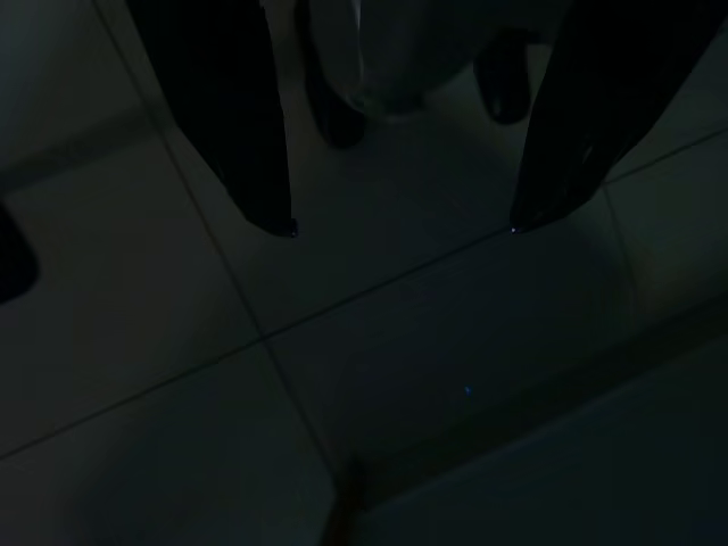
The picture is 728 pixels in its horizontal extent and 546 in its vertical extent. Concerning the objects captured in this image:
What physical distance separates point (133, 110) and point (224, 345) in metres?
0.359

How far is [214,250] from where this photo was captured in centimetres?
67.2

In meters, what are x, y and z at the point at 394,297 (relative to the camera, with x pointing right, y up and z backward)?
(0.048, -0.028, -0.723)

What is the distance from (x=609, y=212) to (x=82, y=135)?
828 millimetres

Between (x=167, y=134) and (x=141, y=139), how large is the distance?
36mm

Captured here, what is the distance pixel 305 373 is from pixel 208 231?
268 mm

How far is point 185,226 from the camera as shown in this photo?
659mm

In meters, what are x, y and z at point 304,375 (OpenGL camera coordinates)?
(-0.097, -0.155, -0.730)

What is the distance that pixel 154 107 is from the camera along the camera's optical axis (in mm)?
615

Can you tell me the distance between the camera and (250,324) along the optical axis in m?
0.703

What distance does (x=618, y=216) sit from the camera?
779 millimetres

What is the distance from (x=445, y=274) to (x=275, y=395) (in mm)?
336

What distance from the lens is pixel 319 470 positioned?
2.534 feet

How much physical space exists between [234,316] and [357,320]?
0.191m

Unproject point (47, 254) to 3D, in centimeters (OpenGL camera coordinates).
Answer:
(-45.5, 3.7, -64.2)

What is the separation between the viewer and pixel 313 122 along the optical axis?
2.116ft

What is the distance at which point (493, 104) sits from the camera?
0.621 metres

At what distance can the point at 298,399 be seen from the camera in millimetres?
738
